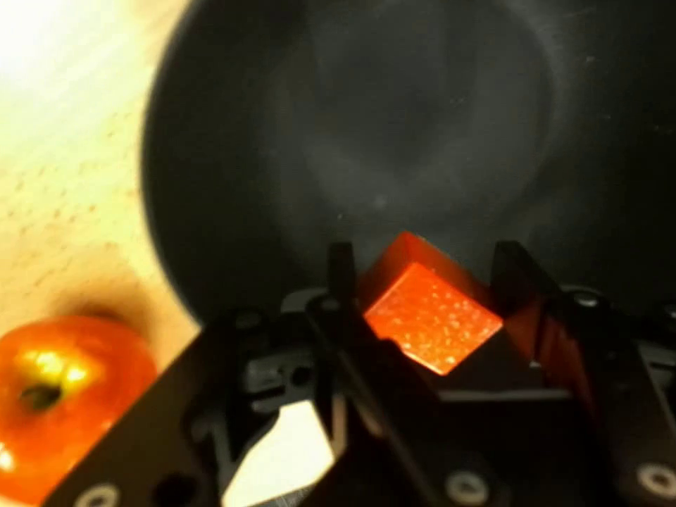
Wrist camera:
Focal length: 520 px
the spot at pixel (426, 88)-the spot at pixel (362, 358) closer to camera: The spot at pixel (362, 358).
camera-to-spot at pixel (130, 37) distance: 16.5 cm.
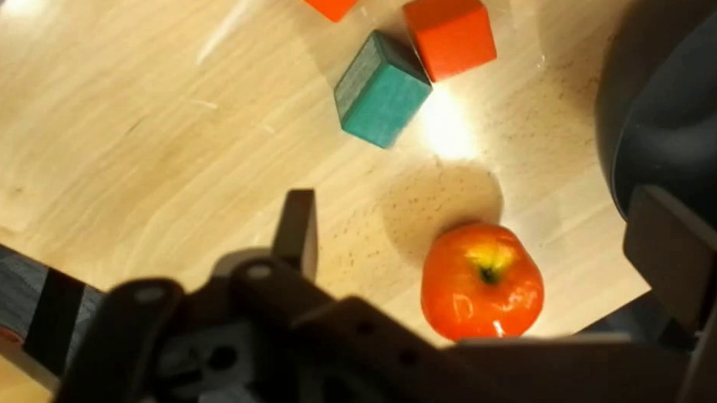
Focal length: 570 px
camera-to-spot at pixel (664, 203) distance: 14.1 cm.
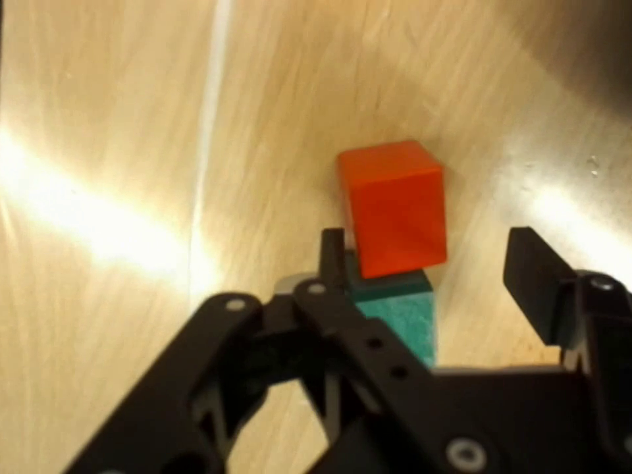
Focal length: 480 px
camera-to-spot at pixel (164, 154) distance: 16.3 cm.
